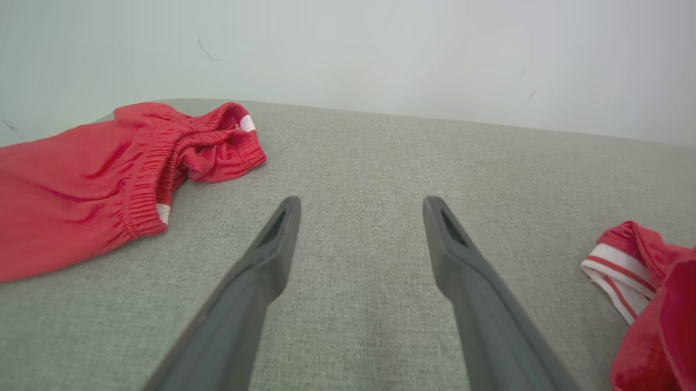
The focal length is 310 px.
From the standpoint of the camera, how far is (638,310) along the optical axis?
0.159 metres

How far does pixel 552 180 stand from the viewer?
0.257m

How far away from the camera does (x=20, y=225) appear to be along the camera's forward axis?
17.0 centimetres

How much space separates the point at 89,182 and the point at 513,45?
55.4 cm

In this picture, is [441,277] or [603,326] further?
[603,326]

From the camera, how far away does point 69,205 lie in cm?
18.3

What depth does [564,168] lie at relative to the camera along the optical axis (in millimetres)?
277

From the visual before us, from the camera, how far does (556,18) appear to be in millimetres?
434

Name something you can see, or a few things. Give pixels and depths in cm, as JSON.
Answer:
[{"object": "pale wall", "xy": [357, 19], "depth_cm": 45.3}]

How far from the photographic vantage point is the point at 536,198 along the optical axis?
234 millimetres

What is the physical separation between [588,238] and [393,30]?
396 mm

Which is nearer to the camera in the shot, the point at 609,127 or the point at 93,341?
the point at 93,341

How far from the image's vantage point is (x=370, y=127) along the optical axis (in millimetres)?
327

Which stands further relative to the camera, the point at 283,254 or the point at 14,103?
the point at 14,103

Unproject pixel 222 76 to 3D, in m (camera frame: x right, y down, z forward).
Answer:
(-0.215, -0.204, 0.516)

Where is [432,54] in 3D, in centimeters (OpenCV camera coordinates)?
(13.5, -22.8, 47.6)

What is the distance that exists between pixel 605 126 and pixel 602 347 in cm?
55.4

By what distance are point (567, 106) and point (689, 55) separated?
7.97 inches
